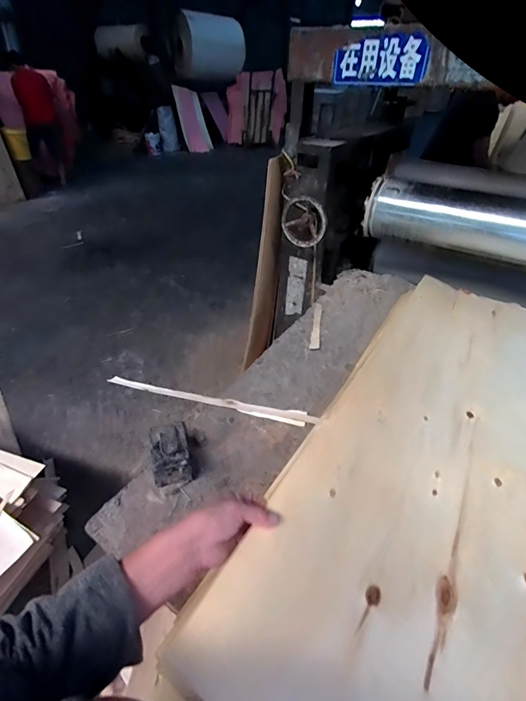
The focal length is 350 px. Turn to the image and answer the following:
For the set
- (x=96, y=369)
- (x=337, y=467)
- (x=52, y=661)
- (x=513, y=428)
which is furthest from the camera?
(x=96, y=369)

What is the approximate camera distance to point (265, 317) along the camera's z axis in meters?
1.48

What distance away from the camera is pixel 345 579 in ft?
1.44

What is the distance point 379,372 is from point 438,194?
769mm

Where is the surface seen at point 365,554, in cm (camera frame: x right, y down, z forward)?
(13.7, 27.2, 47.2)

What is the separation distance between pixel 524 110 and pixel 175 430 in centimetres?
257.7

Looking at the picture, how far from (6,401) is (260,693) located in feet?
6.95

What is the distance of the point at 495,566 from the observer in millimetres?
518

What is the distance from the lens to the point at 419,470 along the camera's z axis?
0.60 meters

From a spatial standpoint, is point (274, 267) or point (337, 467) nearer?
point (337, 467)

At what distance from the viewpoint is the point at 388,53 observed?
86.0 centimetres

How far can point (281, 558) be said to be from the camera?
1.338ft

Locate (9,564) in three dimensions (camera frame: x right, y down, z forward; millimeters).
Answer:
(-591, 499, 825)

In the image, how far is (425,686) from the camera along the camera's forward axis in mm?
398

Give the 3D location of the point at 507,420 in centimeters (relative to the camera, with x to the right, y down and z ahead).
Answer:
(50.3, 14.3, 73.0)

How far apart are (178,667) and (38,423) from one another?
5.364 ft

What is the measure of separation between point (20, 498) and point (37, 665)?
2.975 ft

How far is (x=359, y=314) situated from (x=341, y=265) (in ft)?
1.64

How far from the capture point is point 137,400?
1.87 metres

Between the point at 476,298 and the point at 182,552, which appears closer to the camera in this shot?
the point at 182,552

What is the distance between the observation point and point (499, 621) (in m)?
0.47

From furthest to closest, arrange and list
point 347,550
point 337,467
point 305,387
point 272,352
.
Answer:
point 272,352, point 305,387, point 337,467, point 347,550

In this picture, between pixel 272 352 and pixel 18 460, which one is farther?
pixel 18 460
